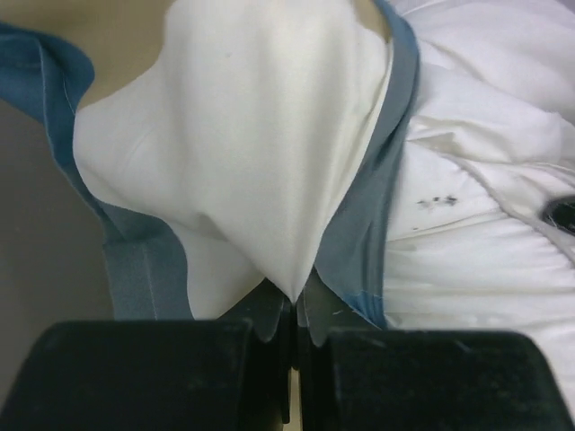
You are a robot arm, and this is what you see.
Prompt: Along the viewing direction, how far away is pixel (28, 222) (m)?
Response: 0.361 m

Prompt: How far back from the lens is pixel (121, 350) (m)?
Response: 0.033 m

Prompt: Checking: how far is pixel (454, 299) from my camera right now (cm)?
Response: 16.8 cm

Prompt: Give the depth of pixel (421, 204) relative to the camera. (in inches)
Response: 6.5 in

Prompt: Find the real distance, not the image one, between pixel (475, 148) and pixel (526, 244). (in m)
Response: 0.051 m

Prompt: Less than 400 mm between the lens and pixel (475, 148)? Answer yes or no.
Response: yes

